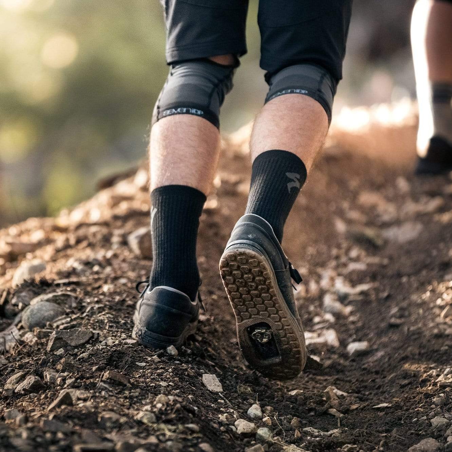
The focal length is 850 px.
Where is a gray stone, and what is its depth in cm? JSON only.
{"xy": [68, 338], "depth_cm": 138.0}
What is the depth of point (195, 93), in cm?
142.2
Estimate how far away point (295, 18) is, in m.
1.369
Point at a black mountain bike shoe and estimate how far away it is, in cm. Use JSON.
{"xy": [264, 299], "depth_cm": 129.5}
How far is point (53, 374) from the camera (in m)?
1.288
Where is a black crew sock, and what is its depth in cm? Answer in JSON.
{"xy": [176, 237], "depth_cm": 138.2}
